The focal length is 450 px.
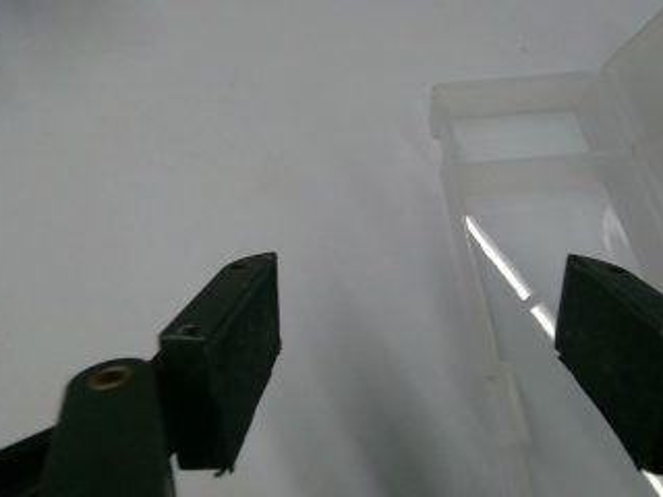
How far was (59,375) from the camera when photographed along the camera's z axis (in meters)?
0.162

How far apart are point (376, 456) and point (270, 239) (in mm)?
88

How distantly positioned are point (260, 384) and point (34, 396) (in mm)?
114

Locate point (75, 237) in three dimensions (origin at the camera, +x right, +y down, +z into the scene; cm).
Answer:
(-10.0, -0.4, 18.7)

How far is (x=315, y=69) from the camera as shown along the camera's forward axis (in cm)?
22.0

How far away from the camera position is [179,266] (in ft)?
0.582

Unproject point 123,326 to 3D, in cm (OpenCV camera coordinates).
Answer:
(-7.4, 2.8, 16.9)

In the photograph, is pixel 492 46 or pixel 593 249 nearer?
pixel 593 249

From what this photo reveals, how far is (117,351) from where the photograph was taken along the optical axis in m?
0.164

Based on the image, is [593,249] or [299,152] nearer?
[593,249]

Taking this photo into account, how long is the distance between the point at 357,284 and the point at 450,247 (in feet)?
0.129

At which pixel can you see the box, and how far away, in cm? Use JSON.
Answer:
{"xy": [560, 208], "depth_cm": 17.6}

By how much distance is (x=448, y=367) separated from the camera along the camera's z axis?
152 mm

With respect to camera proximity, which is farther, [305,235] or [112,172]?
[112,172]

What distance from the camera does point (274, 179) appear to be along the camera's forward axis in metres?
0.192

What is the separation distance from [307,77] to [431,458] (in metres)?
0.173

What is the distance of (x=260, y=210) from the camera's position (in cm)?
18.6

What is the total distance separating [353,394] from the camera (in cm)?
15.1
